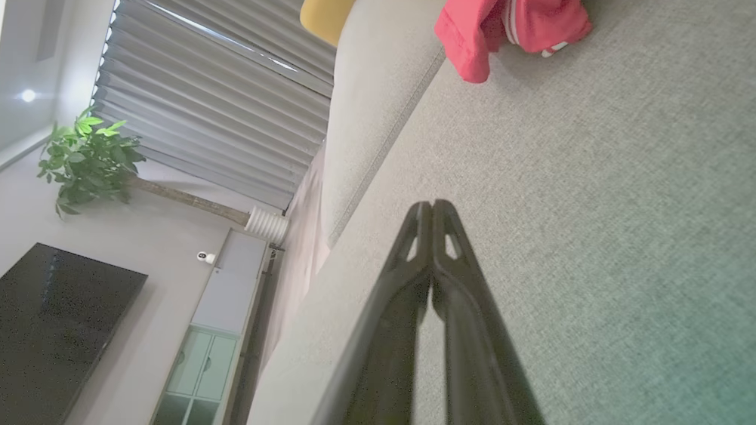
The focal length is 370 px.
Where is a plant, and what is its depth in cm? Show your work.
Position in the image: (84, 157)
Edges: (54, 183), (137, 139)
Apparent size = sqrt((137 - 54)^2 + (183 - 139)^2) = 94 px
Actual size ≈ 71.0 cm
Distance = focal length * actual size / apparent size = 370 * 71.0 / 94 = 279.5 cm
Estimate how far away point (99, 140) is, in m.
3.02
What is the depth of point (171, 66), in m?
3.49
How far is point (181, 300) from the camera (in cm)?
273.0
